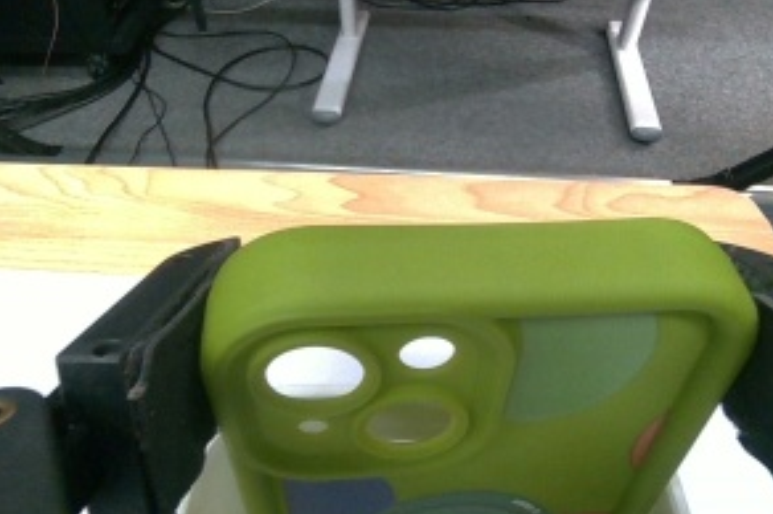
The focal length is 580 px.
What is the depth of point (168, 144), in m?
1.340
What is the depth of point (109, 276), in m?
0.268
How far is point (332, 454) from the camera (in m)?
0.085
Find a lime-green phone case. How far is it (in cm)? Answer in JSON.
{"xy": [469, 374], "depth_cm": 7.7}
